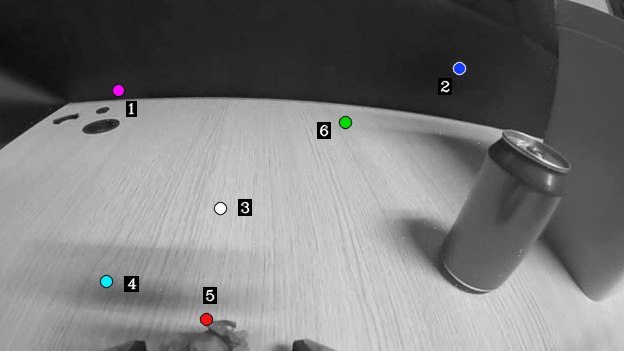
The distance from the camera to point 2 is 0.462 metres.
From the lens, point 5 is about 0.145 metres away.
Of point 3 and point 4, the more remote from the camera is point 3.
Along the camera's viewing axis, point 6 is 0.458 metres out.
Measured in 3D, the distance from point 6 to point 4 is 0.388 metres.
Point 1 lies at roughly 0.425 metres from the camera.
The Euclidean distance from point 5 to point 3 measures 0.111 metres.
